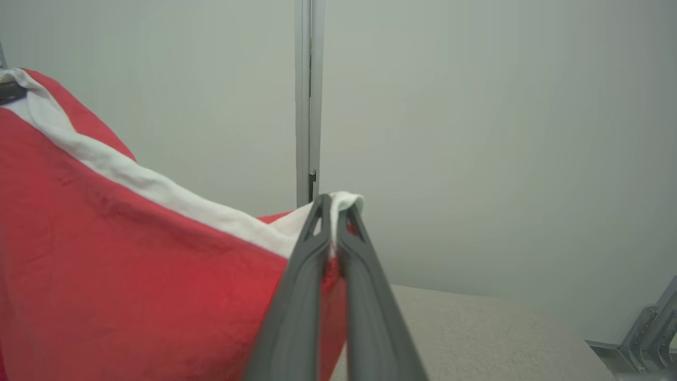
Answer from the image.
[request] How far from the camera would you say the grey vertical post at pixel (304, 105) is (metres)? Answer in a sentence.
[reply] Relative to the camera, the grey vertical post at pixel (304, 105) sits at a depth of 0.666 metres.
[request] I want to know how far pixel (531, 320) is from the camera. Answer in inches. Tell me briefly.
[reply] Pixel (531, 320) sits 17.3 inches from the camera.
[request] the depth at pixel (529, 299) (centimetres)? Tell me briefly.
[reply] In camera coordinates, pixel (529, 299) has a depth of 72.2 centimetres.
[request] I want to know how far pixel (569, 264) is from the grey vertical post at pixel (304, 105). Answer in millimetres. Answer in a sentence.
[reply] The direct distance between pixel (569, 264) and the grey vertical post at pixel (304, 105) works out to 820 millimetres.
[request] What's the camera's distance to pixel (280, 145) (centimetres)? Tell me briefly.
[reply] In camera coordinates, pixel (280, 145) has a depth of 71.3 centimetres.
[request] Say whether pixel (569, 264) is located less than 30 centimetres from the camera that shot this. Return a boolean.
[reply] false
